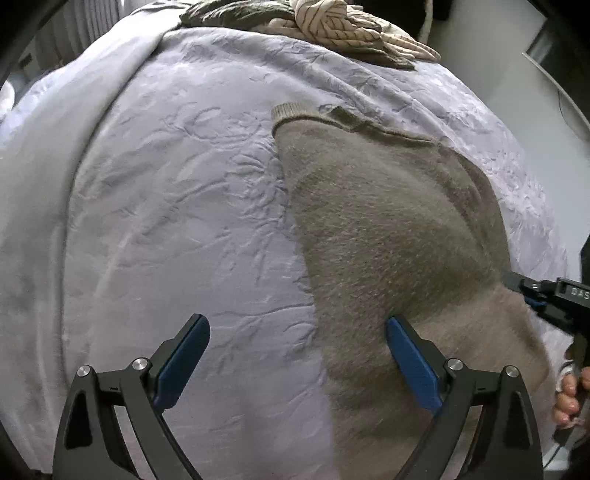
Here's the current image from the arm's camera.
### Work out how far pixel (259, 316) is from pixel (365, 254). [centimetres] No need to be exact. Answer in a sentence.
Pixel (259, 316) and pixel (365, 254) sit about 8 cm from each other.

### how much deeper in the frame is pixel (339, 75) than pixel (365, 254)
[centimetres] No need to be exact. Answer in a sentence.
Pixel (339, 75) is more remote from the camera than pixel (365, 254) by 9 cm.

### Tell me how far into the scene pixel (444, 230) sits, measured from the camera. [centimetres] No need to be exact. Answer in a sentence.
In this image, the depth of pixel (444, 230) is roughly 14 cm.

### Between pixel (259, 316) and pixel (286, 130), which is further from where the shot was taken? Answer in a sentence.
Of pixel (286, 130) and pixel (259, 316), the more distant from the viewpoint is pixel (286, 130).

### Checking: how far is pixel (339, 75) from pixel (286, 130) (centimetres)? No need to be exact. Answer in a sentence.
The Euclidean distance from pixel (339, 75) to pixel (286, 130) measures 15 cm.

